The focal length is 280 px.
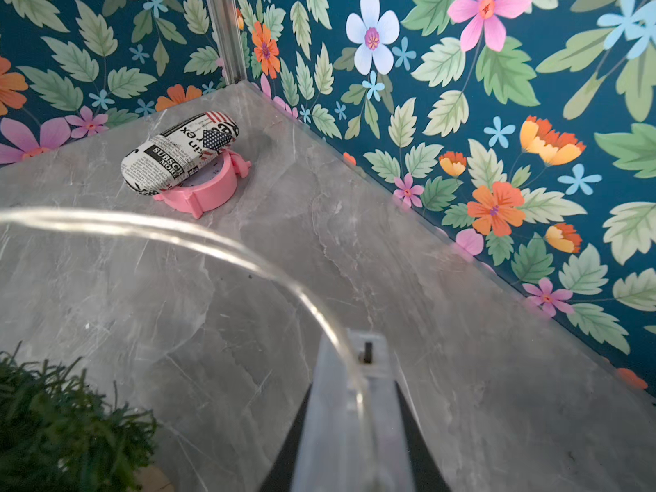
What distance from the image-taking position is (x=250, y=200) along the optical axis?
1.426ft

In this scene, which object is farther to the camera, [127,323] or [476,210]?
[476,210]

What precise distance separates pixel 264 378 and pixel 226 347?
55mm

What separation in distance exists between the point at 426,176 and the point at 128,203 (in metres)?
0.438

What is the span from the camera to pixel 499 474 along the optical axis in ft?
0.884

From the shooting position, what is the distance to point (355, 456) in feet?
0.219

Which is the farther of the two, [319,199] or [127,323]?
[319,199]

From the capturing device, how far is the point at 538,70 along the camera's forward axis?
0.247 meters

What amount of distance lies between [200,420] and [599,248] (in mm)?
449

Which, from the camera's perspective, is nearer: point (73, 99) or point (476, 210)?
point (476, 210)

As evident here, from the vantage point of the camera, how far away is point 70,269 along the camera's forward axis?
1.167ft

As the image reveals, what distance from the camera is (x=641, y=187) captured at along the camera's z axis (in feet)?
0.762

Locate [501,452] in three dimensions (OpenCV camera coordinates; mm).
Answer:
(181, 200, 279)

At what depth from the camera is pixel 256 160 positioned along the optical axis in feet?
1.575

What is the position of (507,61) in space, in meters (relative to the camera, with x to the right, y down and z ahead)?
(0.180, -0.173, 0.261)

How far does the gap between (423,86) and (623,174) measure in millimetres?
224

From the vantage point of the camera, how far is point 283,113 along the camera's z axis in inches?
21.84

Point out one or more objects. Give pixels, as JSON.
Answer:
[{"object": "string light", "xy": [194, 241]}]
